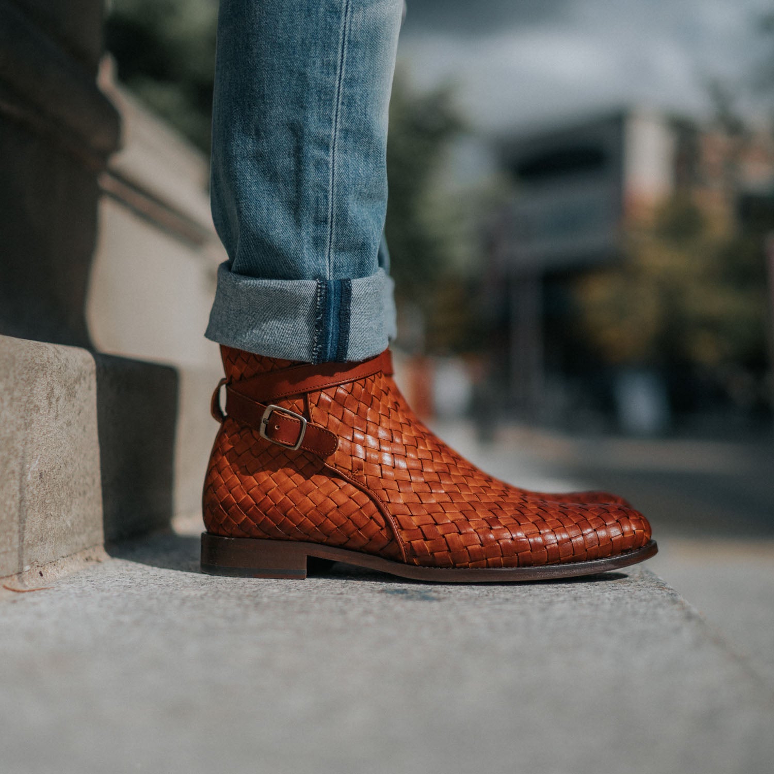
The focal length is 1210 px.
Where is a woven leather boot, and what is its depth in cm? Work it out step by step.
Pixel: (379, 489)
Edges: (214, 442), (648, 557)
Apparent size = √((648 − 214)² + (557 − 442)²) = 449 px
Physical size ≈ 30.2 cm
Depth = focal length × physical size / apparent size = 1210 × 30.2 / 449 = 81.4 cm
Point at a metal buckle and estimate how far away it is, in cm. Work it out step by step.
Pixel: (289, 414)
Edges: (263, 414), (303, 439)
Apparent size = √((303 − 263)² + (439 − 414)²) = 47 px
Physical size ≈ 3.1 cm
Depth = focal length × physical size / apparent size = 1210 × 3.1 / 47 = 79.8 cm
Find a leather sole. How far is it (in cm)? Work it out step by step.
Pixel: (300, 554)
Edges: (201, 557), (653, 554)
Apparent size = √((653 − 201)² + (557 − 554)²) = 452 px
Physical size ≈ 30.3 cm
Depth = focal length × physical size / apparent size = 1210 × 30.3 / 452 = 81.1 cm
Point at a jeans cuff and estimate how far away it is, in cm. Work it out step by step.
Pixel: (303, 316)
Edges: (210, 312), (394, 319)
Apparent size = √((394 − 210)² + (319 − 312)²) = 184 px
Physical size ≈ 12.3 cm
Depth = focal length × physical size / apparent size = 1210 × 12.3 / 184 = 80.9 cm
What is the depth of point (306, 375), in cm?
81.6
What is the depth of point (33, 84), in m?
0.94
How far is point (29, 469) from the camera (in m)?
0.79
